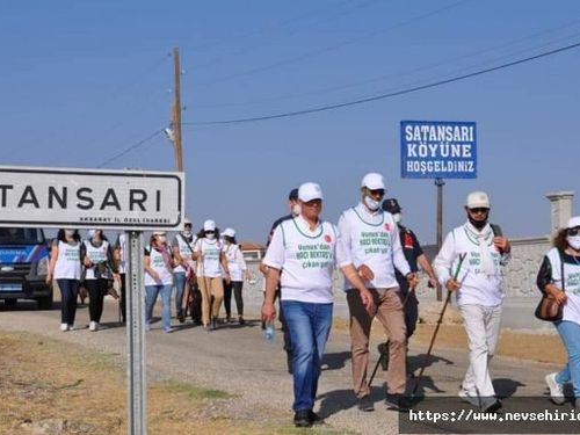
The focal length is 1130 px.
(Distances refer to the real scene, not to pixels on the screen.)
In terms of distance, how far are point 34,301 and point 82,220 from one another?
25012 millimetres

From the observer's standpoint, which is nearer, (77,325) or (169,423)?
(169,423)

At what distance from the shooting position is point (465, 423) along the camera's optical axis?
351 inches

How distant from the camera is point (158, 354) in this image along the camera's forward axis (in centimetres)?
1458

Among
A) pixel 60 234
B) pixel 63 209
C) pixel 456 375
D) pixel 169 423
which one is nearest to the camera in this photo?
pixel 63 209

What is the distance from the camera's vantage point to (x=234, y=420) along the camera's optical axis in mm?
8821

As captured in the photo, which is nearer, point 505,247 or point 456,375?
point 505,247

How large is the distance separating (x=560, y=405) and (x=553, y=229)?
11339mm

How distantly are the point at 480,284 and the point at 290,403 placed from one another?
1992mm

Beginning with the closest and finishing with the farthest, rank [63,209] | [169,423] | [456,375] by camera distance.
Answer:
1. [63,209]
2. [169,423]
3. [456,375]

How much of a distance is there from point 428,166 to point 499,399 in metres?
15.1

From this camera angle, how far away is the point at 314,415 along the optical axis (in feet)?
28.5

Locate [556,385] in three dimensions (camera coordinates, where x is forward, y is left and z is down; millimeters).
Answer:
(10087, -2391, 1511)

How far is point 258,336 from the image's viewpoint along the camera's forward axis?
58.5 feet

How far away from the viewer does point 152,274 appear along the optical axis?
58.1 ft

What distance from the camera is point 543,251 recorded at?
844 inches

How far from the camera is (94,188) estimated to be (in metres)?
5.88

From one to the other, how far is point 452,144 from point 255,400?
53.0 ft

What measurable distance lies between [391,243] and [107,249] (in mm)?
9542

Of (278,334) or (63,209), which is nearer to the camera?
(63,209)

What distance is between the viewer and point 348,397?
10.4 meters

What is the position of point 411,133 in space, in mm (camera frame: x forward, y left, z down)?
(24975, -2690, -1854)

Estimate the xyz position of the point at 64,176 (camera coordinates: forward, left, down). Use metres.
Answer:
(5.88, 1.17, -0.21)
